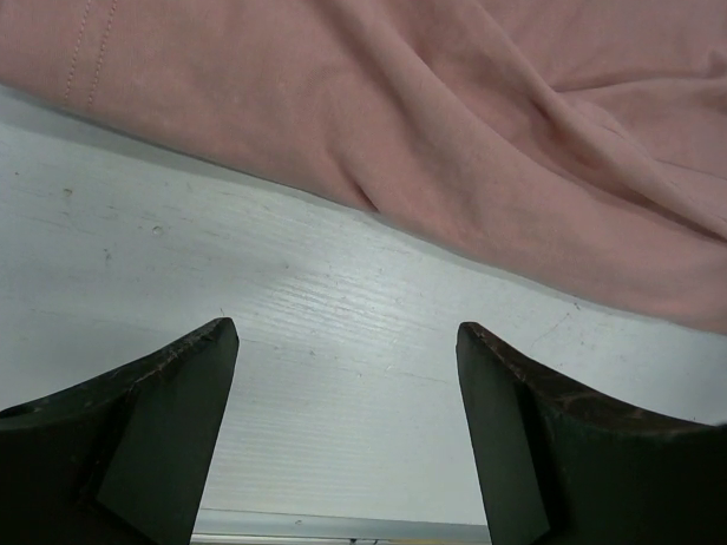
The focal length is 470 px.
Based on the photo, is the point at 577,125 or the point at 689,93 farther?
the point at 689,93

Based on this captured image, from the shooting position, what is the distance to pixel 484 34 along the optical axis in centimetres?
17.5

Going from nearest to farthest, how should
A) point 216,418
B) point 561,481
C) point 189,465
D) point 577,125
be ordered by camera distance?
1. point 561,481
2. point 189,465
3. point 216,418
4. point 577,125

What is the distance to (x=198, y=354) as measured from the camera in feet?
0.386

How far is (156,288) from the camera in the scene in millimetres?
194

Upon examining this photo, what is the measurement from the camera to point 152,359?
106 mm

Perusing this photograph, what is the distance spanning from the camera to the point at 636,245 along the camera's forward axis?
24.6cm

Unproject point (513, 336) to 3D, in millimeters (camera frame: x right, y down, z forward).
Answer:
(85, 36, 262)

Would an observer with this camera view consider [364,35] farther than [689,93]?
No

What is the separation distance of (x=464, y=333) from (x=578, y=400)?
0.186ft

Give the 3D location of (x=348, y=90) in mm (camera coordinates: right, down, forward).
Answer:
(-6, -71, 181)

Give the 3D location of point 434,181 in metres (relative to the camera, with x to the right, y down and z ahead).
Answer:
(0.030, -0.039, 0.198)

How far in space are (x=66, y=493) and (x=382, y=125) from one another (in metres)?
0.160

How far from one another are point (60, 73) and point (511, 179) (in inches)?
6.60

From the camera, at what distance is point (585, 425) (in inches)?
2.61

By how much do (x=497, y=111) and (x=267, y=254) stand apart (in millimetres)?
116

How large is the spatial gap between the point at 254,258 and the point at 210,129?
0.189ft

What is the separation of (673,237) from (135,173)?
0.274 m

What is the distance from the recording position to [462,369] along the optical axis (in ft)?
0.465

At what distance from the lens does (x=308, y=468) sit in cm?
24.3

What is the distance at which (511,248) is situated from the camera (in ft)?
0.704

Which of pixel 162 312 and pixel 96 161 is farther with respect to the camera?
pixel 162 312

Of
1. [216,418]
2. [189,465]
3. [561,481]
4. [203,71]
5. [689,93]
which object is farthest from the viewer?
[689,93]
